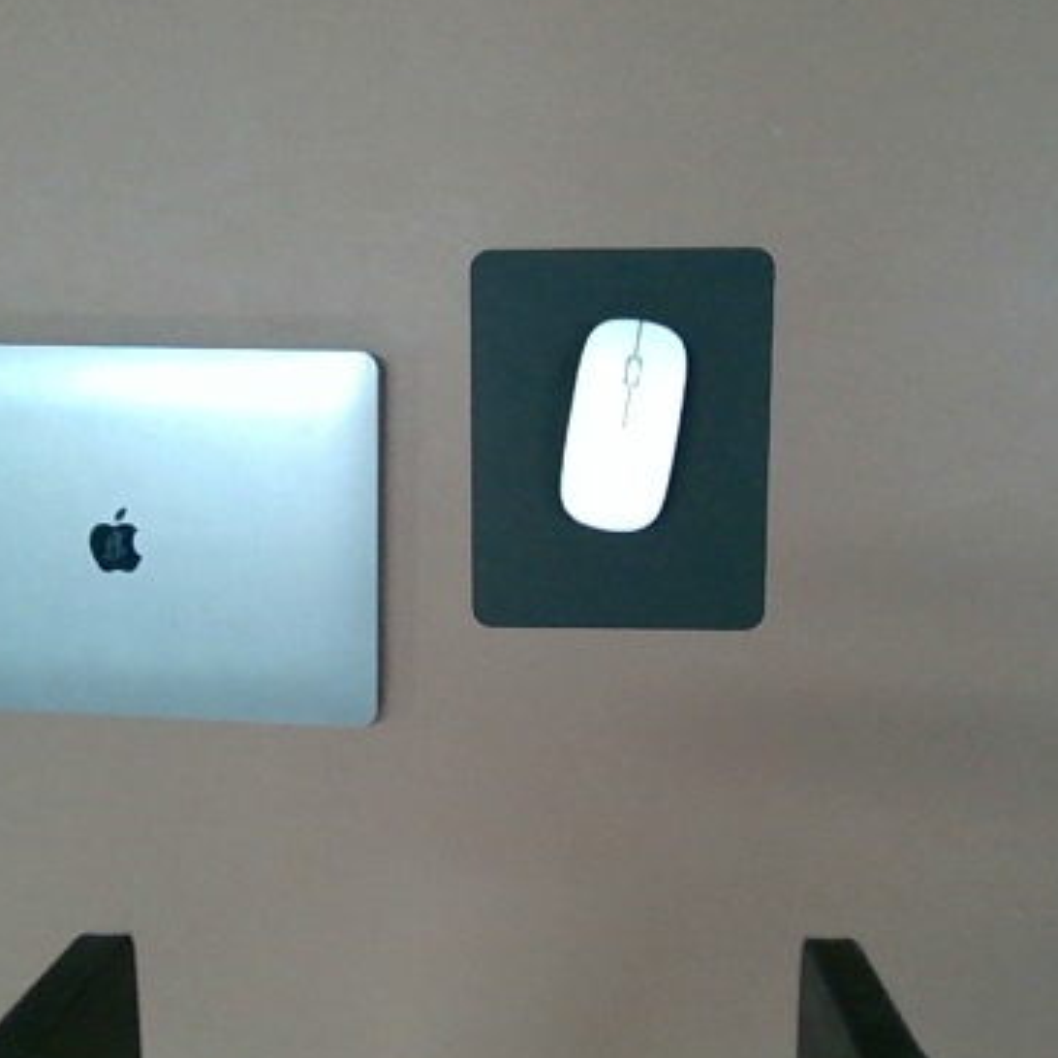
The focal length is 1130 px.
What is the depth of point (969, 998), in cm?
66.3
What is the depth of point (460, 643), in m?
0.65
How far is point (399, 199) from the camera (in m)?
0.61
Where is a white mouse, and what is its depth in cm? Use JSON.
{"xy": [629, 382], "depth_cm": 59.8}
